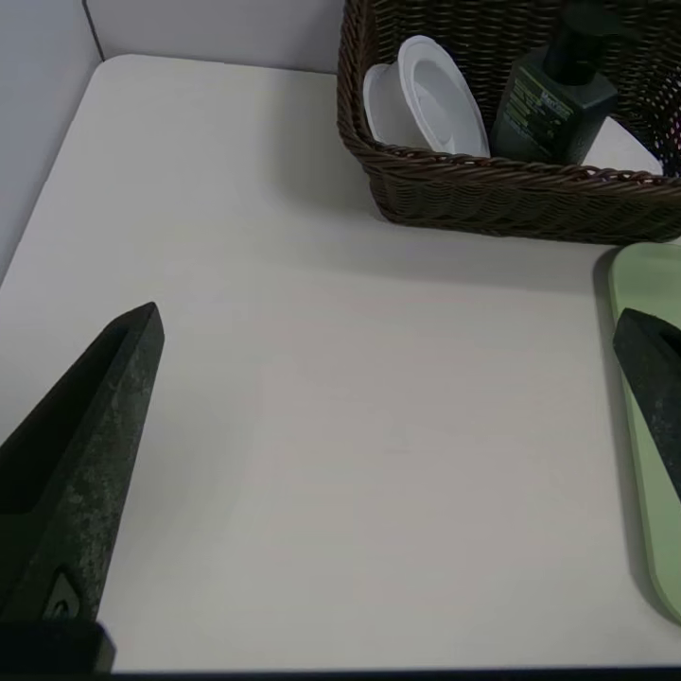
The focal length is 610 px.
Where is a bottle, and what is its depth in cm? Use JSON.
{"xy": [557, 100], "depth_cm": 37.7}
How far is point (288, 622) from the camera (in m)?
0.33
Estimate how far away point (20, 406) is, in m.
0.38
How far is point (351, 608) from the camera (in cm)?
33.1
